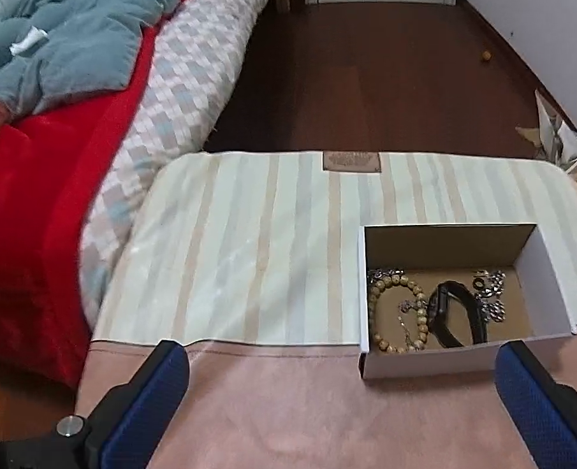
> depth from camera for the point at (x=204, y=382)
34.1 centimetres
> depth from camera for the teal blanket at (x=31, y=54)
63.1 centimetres
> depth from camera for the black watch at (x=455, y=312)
35.3 centimetres
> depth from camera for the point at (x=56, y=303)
42.5 centimetres
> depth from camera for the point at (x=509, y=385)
9.6 centimetres
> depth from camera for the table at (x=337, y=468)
28.2 centimetres
